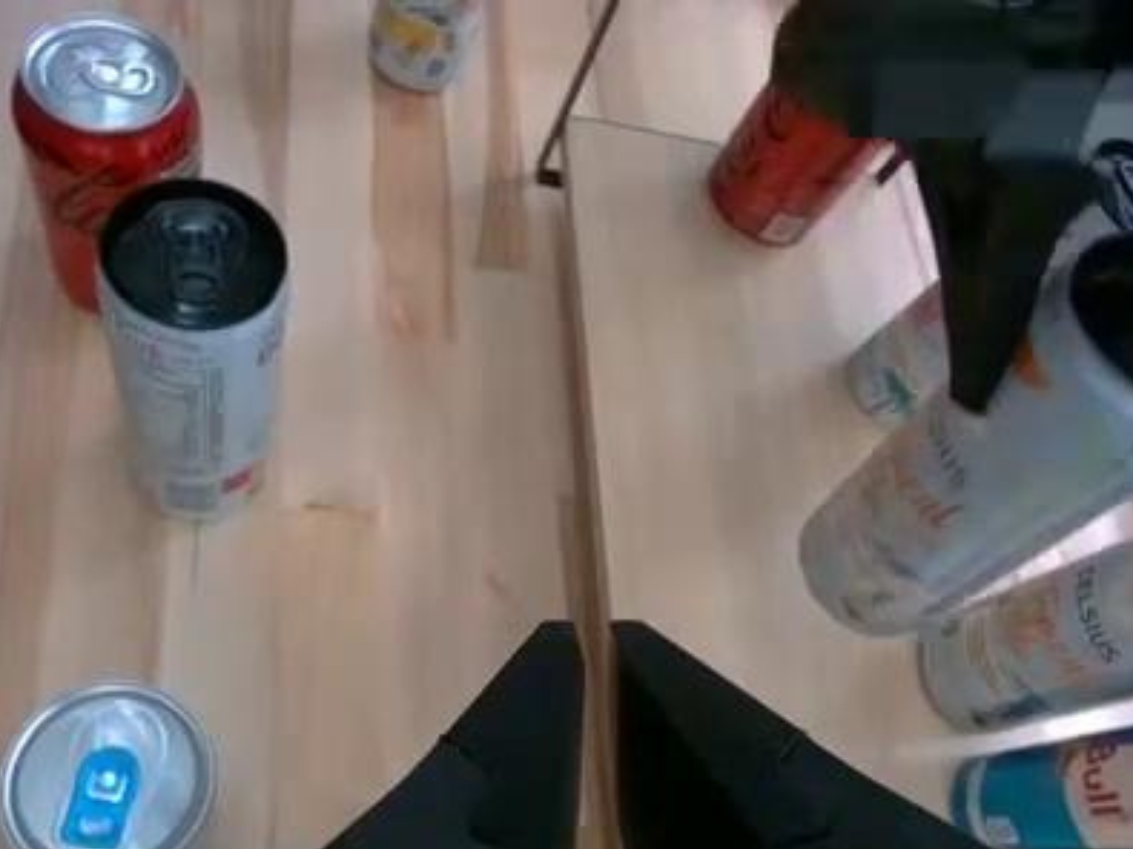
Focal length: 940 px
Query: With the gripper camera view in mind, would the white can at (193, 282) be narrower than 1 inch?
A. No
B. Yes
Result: A
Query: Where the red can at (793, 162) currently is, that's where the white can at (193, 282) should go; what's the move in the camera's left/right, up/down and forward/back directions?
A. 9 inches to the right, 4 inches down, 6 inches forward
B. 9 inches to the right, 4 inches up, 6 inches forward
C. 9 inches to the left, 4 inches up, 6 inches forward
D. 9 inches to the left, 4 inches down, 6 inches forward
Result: B
